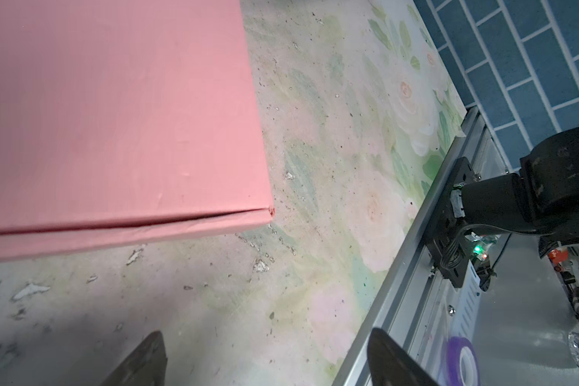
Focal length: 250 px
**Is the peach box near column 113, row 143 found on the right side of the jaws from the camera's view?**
No

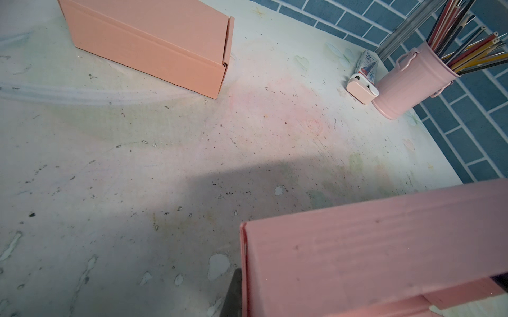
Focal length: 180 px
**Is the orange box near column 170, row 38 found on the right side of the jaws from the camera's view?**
No

